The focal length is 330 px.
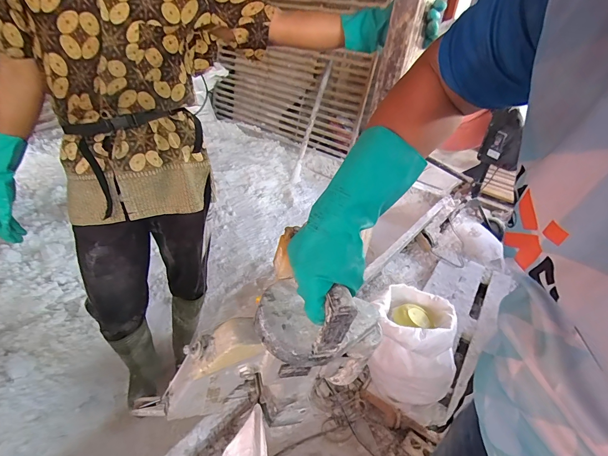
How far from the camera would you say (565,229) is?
226 millimetres

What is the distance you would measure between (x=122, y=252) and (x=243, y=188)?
1.807 meters

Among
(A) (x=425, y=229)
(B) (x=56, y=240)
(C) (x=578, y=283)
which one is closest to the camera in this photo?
(C) (x=578, y=283)

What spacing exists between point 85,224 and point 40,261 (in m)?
1.150

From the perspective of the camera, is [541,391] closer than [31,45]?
Yes

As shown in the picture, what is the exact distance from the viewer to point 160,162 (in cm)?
83.9

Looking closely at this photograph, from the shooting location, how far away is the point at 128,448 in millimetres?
1080

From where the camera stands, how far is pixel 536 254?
0.252 meters

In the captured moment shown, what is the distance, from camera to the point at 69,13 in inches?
27.87

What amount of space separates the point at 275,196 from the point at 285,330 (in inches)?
90.81

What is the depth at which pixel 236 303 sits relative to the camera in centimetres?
163.8

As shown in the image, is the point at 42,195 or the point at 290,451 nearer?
the point at 290,451

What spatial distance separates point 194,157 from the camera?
3.046 feet

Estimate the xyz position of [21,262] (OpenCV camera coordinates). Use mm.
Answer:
(-1432, 173, 1688)

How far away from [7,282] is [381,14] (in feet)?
6.105

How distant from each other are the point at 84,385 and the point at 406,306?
4.056ft

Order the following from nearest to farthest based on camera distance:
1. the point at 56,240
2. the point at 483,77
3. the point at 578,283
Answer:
the point at 578,283, the point at 483,77, the point at 56,240

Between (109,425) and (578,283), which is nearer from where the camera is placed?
(578,283)

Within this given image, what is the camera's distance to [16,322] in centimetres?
137.8

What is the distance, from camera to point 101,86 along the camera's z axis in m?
0.745

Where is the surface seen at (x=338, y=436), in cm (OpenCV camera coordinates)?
(12.2, 73.8, 117.5)

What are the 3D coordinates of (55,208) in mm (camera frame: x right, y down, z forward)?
(-1509, -116, 2017)

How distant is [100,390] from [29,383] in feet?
0.747
